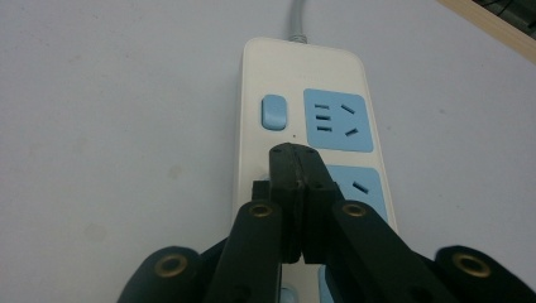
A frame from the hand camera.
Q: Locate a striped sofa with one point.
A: I can't spot any striped sofa.
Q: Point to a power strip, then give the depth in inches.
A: (304, 126), 5.2 inches
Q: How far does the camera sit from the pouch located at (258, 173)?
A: No pouch in view, so I can't say.
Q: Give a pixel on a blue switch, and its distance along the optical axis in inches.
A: (273, 111), 5.1 inches
